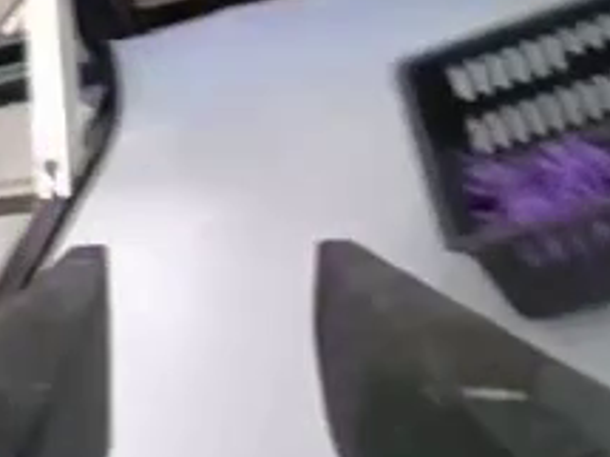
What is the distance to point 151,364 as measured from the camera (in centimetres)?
37.6

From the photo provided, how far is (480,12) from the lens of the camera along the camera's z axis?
45.7cm

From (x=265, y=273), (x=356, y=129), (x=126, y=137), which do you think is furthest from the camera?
(x=126, y=137)

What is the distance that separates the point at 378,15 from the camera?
19.64 inches

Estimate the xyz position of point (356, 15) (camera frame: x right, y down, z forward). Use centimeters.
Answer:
(2.7, -11.7, 50.9)

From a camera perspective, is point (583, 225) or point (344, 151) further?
point (344, 151)

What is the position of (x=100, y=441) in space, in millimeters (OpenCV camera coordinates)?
(-21, 21, 92)

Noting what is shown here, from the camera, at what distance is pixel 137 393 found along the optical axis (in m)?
0.37

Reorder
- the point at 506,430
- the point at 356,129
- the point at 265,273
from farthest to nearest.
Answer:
the point at 356,129
the point at 265,273
the point at 506,430

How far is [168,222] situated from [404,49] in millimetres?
146

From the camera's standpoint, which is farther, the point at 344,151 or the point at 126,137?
the point at 126,137

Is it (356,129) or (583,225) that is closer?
(583,225)

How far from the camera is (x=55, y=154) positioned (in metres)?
0.49

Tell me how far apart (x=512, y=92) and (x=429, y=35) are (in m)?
0.10

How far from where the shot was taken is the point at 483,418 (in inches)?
2.81

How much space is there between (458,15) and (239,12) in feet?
0.51

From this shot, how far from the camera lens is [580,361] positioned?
1.031 ft

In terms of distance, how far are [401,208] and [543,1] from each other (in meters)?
0.13

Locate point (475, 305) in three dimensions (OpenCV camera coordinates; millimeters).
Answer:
(57, 26, 343)

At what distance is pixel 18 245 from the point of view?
0.47 meters

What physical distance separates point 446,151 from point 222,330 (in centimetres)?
11.3

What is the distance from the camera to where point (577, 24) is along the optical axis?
36.1cm

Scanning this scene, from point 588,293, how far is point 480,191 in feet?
0.20
